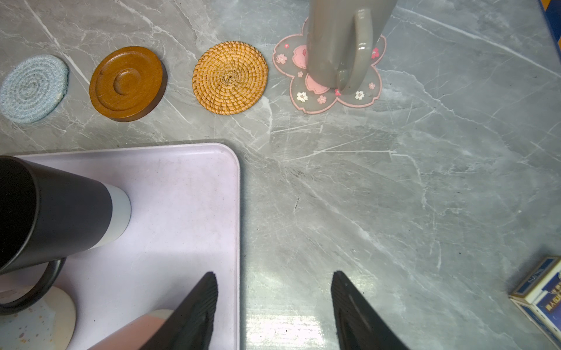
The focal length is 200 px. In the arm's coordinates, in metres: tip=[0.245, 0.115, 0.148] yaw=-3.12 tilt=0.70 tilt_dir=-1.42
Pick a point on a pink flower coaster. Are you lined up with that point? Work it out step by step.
Pink flower coaster: at (312, 97)
Where the gripper would land if lowered straight down: (284, 243)
Error right in the image ≈ 0.040 m
Error up in the image ≈ 0.173 m
Image right, in the arm's axes = (cos(yaw), sin(yaw)) = (cos(-3.12), sin(-3.12)) = (-1.000, -0.022)
Image up, in the arm's axes = (-sin(yaw), cos(yaw)) = (0.022, -1.000)
Move = error right · image right + error up · image up = 0.040 · (-1.000, -0.022) + 0.173 · (0.022, -1.000) = (-0.036, -0.174) m
Goal = tip + move = (0.245, 0.115) + (-0.036, -0.174) = (0.209, -0.059) m
Distance to move = √((-0.036)² + (-0.174)²) = 0.178 m
Lined up (within 0.02 m)? 0.178 ≥ 0.02, so no
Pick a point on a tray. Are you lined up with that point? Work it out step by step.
Tray: at (135, 276)
Where the gripper would land if lowered straight down: (284, 243)
Error right in the image ≈ -0.176 m
Error up in the image ≈ -0.035 m
Image right, in the arm's axes = (cos(yaw), sin(yaw)) = (cos(-3.12), sin(-3.12)) = (-1.000, -0.022)
Image up, in the arm's axes = (-sin(yaw), cos(yaw)) = (0.022, -1.000)
Move = error right · image right + error up · image up = -0.176 · (-1.000, -0.022) + (-0.035) · (0.022, -1.000) = (0.175, 0.039) m
Goal = tip + move = (0.245, 0.115) + (0.175, 0.039) = (0.420, 0.154) m
Distance to move = √(0.175² + 0.039²) = 0.179 m
Lined up (within 0.02 m)? 0.179 ≥ 0.02, so no
